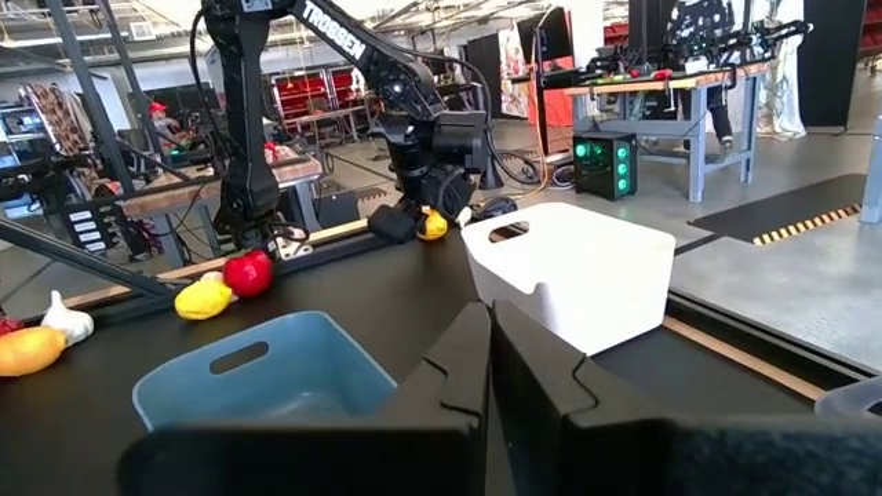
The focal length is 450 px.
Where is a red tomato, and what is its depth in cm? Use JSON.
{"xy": [245, 269], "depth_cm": 62.2}
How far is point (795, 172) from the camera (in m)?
3.298
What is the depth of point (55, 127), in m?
3.238
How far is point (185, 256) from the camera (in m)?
2.110
